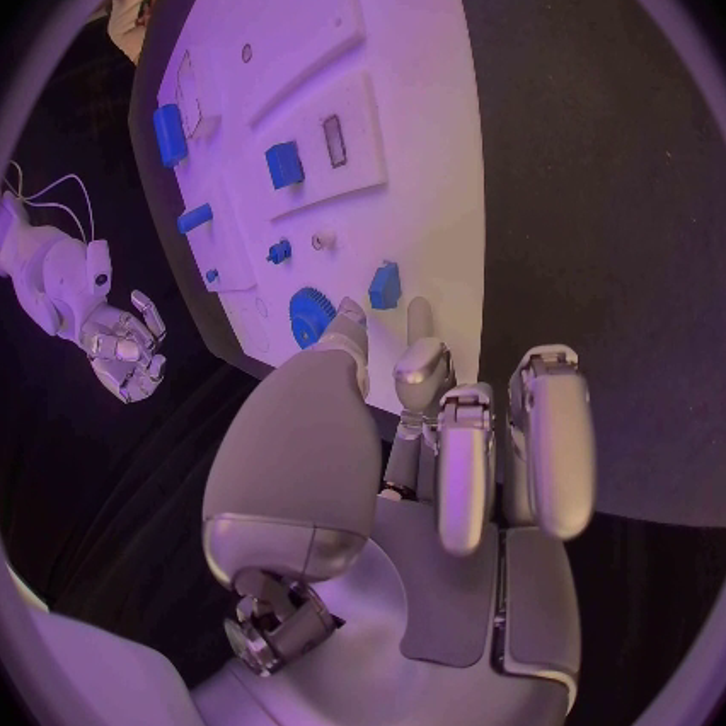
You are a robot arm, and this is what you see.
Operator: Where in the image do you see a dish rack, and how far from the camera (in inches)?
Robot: not in the image
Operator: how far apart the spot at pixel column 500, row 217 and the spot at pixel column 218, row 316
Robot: roughly 19.2 inches
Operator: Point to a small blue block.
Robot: column 384, row 283
